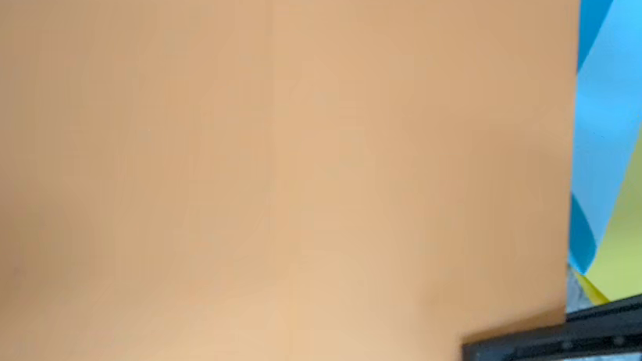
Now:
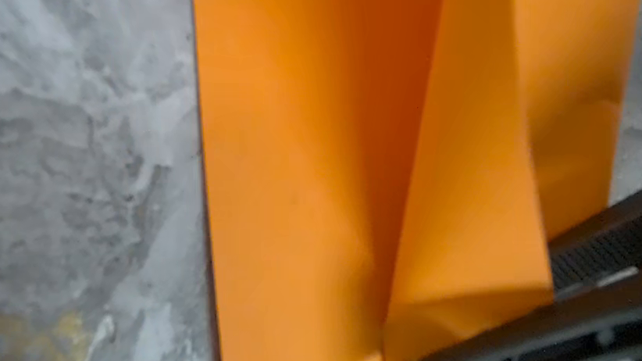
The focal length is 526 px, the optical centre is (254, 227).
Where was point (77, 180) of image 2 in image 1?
out of view
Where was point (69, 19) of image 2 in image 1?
out of view
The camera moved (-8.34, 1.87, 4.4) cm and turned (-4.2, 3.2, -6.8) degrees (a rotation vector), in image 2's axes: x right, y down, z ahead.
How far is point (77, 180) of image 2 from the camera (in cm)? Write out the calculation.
Match in image 1: out of view, so can't triangulate
Depth: about 7.2 cm
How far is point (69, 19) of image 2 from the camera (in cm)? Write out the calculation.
Match in image 1: out of view, so can't triangulate
Depth: about 7.0 cm
